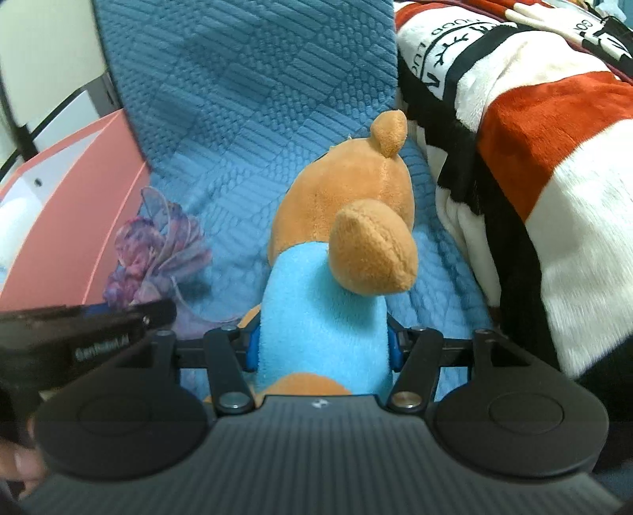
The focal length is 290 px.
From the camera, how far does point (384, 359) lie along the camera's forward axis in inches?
3.83

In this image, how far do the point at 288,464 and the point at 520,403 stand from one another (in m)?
0.050

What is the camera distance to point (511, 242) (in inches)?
7.07

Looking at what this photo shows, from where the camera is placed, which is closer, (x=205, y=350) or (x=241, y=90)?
(x=205, y=350)

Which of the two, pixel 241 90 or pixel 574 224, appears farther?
pixel 241 90

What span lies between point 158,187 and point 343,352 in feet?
1.225

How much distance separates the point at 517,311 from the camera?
0.513 feet

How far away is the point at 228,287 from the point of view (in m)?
0.258

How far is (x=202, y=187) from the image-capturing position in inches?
13.69

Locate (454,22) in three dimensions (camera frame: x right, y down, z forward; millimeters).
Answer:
(159, -268, 251)

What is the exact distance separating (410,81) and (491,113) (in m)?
0.179

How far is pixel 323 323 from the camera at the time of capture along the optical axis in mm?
99

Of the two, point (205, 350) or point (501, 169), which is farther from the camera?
point (501, 169)

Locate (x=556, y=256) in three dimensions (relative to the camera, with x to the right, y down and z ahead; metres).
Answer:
(0.132, 0.006, 0.127)

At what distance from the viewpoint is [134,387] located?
0.053 m

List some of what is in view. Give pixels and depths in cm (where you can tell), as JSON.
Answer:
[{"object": "scrunchie", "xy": [158, 253]}, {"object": "bear", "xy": [356, 190], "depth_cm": 13.8}]

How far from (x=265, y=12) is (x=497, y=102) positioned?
0.264m

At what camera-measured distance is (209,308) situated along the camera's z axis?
0.808ft
